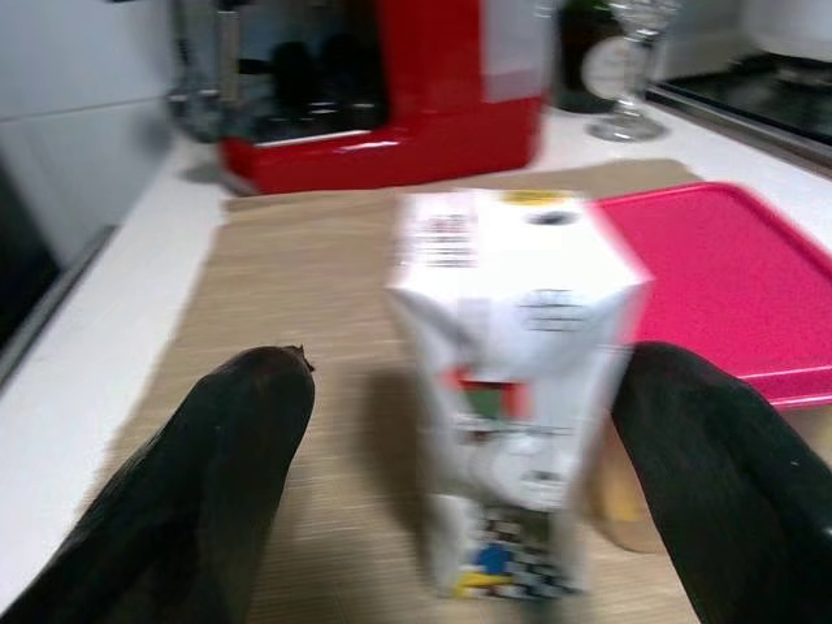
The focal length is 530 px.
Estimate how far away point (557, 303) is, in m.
0.08
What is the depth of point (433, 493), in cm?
11.5
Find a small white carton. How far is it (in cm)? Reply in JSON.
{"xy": [514, 376], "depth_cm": 8.9}
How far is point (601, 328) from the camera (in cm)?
8.5
